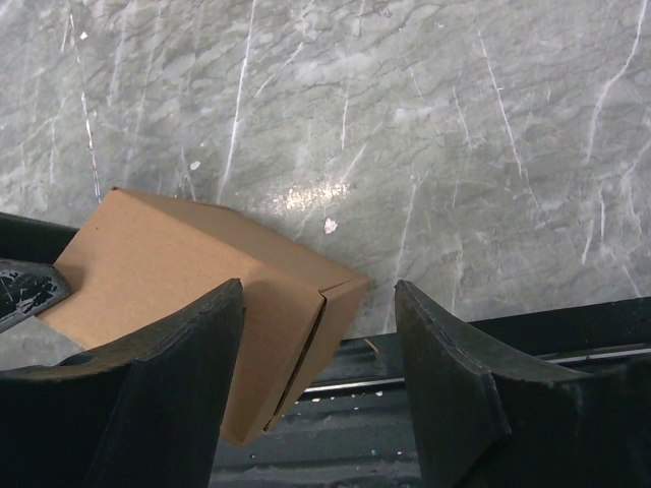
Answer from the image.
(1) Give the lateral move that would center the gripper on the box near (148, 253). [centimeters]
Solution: Around 6.9 cm to the left.
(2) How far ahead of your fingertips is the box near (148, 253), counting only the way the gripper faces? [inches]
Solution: That'd be 0.7 in.
